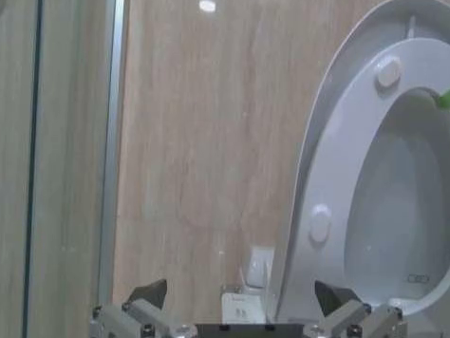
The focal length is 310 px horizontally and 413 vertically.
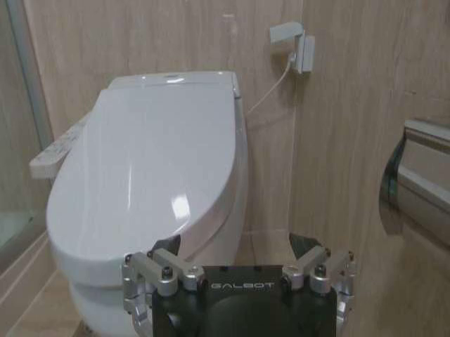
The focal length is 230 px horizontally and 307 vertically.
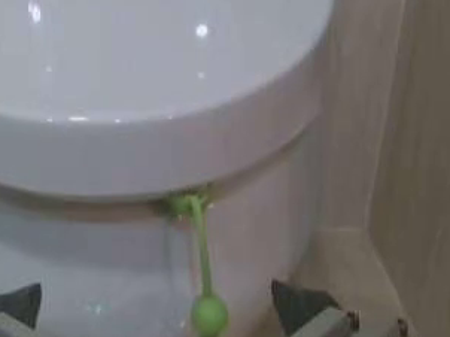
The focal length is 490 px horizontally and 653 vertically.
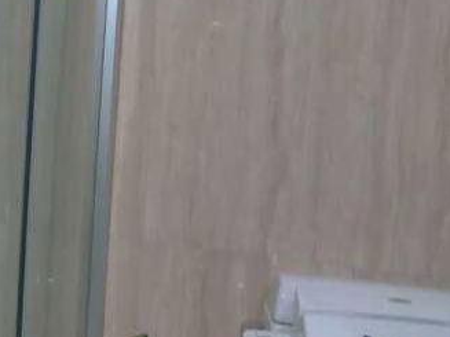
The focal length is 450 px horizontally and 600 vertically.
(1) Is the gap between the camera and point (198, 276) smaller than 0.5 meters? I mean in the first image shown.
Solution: No.
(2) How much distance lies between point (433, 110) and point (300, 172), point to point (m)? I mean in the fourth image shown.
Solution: 0.335
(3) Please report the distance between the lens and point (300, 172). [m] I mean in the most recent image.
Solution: 1.036
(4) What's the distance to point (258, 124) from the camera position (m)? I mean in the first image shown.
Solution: 0.920
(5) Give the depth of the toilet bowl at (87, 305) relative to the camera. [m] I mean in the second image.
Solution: 0.306
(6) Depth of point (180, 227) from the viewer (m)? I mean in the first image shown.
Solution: 0.887
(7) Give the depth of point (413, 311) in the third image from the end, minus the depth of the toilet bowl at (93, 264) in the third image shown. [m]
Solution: 0.123
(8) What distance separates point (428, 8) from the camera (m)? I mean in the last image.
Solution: 1.040
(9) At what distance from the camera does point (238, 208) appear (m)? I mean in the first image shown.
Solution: 0.910
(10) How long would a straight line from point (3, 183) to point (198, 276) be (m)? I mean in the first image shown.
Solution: 0.554
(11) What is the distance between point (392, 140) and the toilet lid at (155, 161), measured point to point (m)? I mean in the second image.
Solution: 0.450
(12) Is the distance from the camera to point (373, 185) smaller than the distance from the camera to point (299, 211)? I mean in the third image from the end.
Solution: Yes.
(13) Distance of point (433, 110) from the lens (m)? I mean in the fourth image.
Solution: 1.043
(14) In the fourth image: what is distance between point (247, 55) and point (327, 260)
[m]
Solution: 0.402
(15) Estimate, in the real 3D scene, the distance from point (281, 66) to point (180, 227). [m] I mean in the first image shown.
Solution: 0.461
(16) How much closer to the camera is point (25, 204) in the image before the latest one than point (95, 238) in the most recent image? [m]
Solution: 0.696
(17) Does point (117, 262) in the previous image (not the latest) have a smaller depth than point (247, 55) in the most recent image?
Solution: Yes.
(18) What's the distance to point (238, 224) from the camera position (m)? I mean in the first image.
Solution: 0.908
